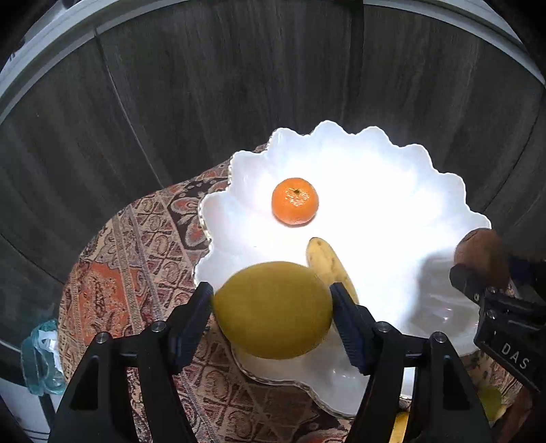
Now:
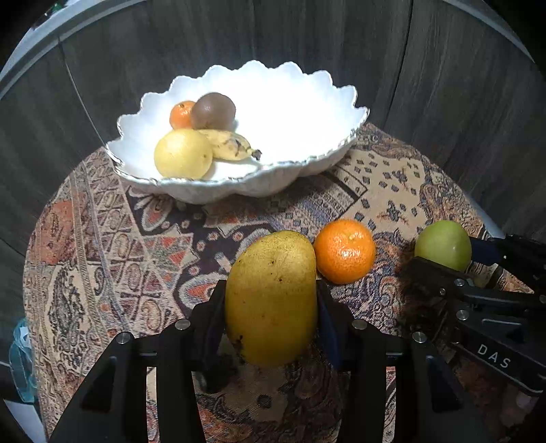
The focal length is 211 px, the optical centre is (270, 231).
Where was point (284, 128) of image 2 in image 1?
[409, 248]
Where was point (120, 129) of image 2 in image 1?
[205, 227]
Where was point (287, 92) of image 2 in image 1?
[414, 190]
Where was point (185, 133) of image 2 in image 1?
hidden
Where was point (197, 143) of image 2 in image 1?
hidden
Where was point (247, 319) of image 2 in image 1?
moved
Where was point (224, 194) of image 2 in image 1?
hidden
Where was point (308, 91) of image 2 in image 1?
[438, 199]
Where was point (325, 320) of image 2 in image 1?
on the gripper
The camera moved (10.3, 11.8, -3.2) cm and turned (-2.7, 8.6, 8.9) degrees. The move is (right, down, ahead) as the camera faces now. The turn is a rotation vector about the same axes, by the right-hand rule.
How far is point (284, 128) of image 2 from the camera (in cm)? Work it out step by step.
Match in image 1: (409, 248)
Lens distortion: too large to triangulate
Depth ≈ 24.3 cm
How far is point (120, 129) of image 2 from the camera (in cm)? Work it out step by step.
Match in image 1: (205, 227)
Lens distortion: too large to triangulate
Depth ≈ 17.7 cm
